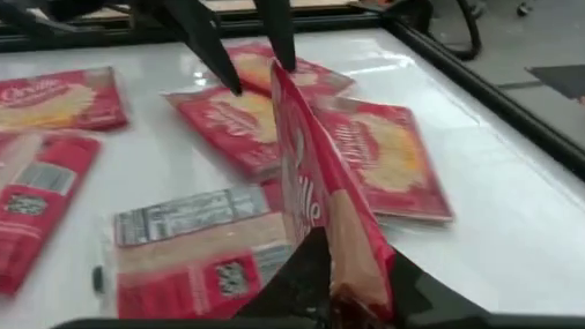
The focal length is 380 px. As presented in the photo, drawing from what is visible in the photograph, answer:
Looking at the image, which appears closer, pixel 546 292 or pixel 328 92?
pixel 546 292

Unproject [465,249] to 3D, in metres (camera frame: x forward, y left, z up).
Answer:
(0.271, -0.127, -0.063)

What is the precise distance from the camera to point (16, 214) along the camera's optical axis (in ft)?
0.841

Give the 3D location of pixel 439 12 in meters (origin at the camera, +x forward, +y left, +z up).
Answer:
(3.165, -1.241, 1.283)

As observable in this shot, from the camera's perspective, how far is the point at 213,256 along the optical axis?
240 millimetres

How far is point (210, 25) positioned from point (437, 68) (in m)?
0.399

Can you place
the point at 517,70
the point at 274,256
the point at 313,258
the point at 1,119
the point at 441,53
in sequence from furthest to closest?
the point at 517,70
the point at 441,53
the point at 1,119
the point at 274,256
the point at 313,258

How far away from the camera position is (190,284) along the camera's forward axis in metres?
0.224

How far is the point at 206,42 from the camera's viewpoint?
0.190m

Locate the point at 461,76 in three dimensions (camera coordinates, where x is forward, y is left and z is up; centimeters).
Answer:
(46.5, -21.1, 10.9)

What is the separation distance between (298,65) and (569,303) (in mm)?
351

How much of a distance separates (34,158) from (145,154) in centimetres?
8.4

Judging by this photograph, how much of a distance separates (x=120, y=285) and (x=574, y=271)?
12.07 inches

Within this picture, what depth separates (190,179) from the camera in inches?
12.43

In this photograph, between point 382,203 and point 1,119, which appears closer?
point 382,203

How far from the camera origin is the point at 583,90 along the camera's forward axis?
7.252 feet

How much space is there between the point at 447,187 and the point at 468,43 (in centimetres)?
274.7

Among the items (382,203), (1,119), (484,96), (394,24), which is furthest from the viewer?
(394,24)

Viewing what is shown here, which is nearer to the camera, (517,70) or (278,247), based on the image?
(278,247)

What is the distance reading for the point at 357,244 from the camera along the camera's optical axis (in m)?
0.080

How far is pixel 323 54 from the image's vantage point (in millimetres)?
521

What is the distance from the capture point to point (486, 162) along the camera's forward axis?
35.3cm

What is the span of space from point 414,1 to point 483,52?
2362 millimetres
